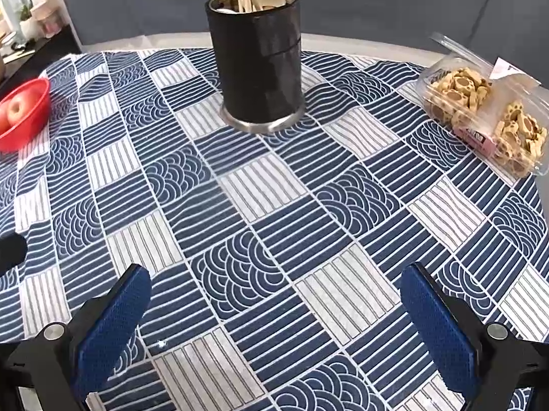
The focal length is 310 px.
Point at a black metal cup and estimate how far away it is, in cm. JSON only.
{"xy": [256, 47], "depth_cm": 30.5}
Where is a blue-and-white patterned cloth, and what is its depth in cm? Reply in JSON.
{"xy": [276, 361], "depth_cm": 22.9}
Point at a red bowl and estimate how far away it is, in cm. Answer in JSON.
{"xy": [20, 134], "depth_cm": 40.0}
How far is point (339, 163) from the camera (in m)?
0.355
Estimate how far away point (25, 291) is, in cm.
26.9
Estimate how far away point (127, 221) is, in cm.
32.6
